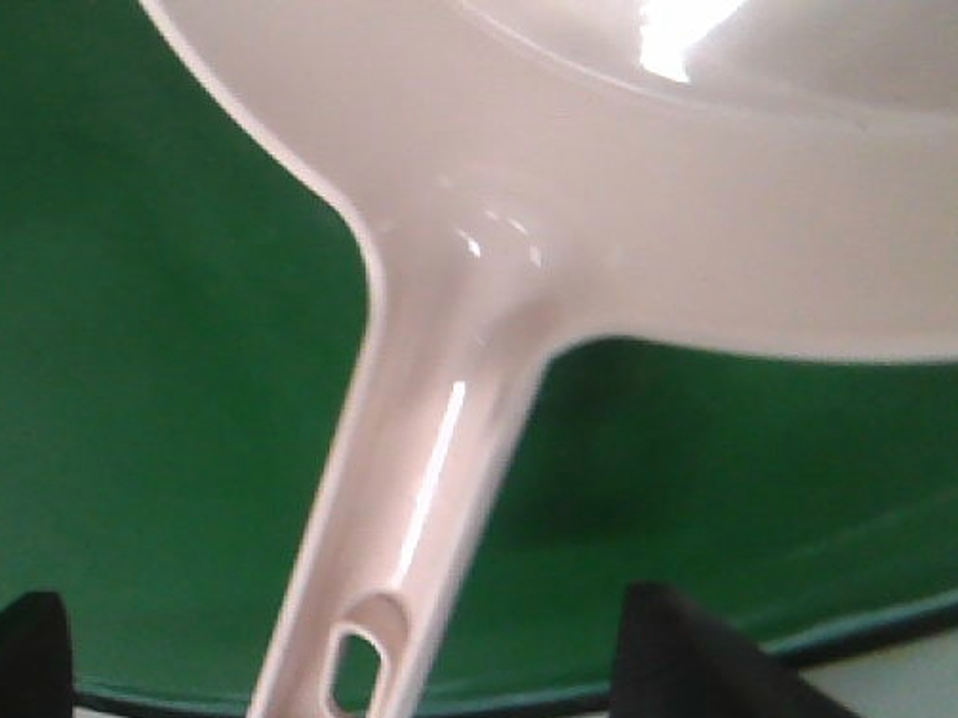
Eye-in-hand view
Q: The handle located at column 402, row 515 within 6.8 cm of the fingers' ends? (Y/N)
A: Y
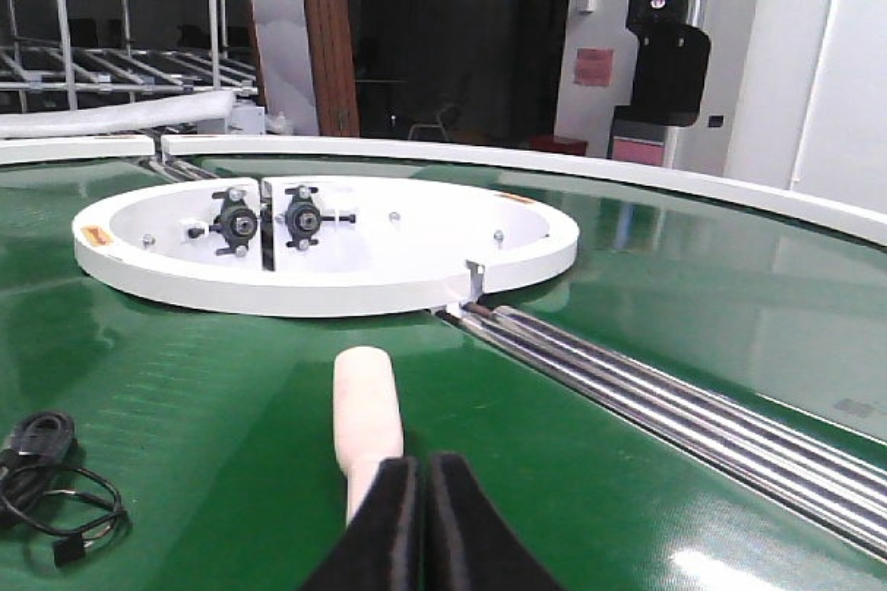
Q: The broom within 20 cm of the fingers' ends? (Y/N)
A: N
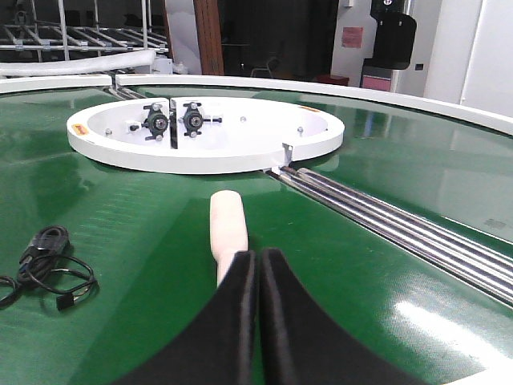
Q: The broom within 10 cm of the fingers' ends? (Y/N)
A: N
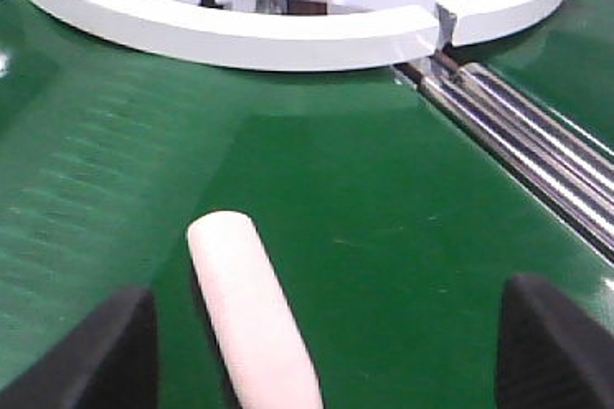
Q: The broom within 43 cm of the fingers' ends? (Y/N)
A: Y
